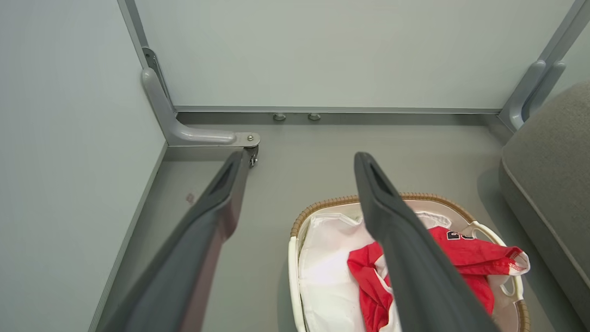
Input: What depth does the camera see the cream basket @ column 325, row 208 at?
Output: Roughly 0.427 metres.
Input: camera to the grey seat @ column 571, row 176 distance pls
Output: Roughly 0.408 metres.
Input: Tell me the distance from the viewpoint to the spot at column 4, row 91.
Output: Roughly 0.220 metres.
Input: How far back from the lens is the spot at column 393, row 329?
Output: Roughly 0.350 metres.
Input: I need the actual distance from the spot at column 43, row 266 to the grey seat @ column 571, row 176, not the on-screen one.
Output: Roughly 0.729 metres.
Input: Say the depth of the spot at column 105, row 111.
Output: Roughly 0.369 metres.
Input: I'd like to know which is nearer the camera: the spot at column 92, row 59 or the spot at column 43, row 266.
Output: The spot at column 43, row 266.
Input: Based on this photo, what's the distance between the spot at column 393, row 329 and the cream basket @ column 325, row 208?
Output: Roughly 0.180 metres.
